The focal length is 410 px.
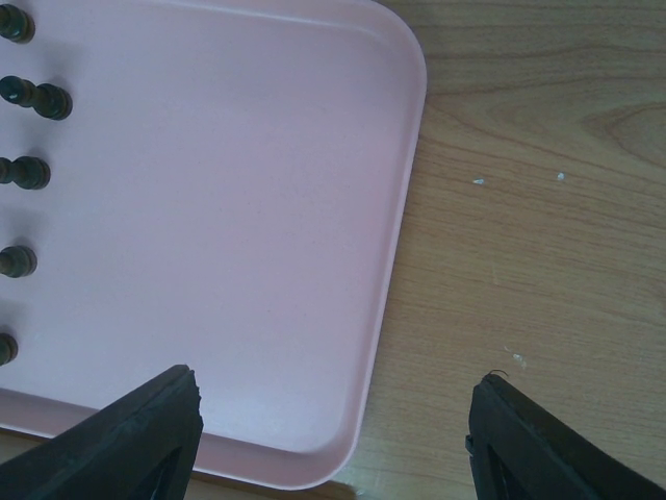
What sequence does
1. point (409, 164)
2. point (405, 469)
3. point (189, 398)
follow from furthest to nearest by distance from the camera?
1. point (405, 469)
2. point (409, 164)
3. point (189, 398)

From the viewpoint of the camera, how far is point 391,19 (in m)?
0.168

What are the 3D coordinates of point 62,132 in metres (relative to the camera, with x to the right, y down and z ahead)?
(-0.131, -0.056, 0.195)

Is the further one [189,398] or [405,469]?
[405,469]

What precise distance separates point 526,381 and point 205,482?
0.168 meters

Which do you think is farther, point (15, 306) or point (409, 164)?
point (15, 306)

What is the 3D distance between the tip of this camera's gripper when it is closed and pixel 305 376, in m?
0.106

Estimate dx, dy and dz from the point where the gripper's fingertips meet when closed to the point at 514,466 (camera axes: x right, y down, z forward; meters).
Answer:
(0.031, 0.005, -0.024)

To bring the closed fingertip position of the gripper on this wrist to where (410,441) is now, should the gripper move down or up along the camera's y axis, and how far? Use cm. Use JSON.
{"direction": "down", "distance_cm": 6.0}

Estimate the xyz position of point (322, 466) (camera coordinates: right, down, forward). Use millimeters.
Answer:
(-6, 103, 193)

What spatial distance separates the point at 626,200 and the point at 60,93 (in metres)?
0.262

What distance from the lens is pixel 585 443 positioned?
0.203 ft

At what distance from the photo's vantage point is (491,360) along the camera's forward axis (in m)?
0.191

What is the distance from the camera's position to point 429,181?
0.607ft

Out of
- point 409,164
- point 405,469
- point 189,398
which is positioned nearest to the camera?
point 189,398

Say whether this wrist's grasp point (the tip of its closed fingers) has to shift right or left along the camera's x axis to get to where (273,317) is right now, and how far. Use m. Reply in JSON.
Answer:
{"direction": "left", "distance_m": 0.030}

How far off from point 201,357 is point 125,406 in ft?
0.450

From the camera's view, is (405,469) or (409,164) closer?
(409,164)

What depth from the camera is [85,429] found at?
6.1cm

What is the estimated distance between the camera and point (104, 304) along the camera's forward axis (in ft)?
0.662

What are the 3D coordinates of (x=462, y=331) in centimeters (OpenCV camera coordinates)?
(6.0, 3.9, 19.0)

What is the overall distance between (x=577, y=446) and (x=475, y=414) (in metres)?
0.032

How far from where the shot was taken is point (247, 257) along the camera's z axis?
7.63 inches

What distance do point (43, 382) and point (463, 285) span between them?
0.218m

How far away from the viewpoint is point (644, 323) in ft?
0.601

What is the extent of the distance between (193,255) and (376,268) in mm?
88

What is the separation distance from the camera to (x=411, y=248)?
0.619ft
